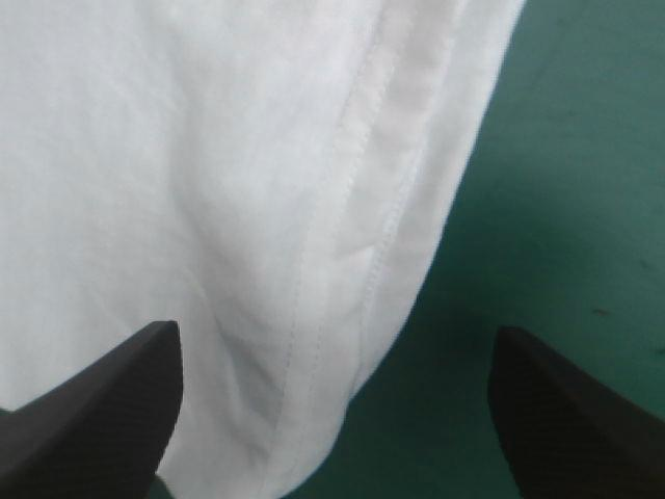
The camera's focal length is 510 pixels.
1. my fingertips and the T-shirt at x=209, y=187, less than 7 cm apart?
(a) No
(b) Yes
(b) Yes
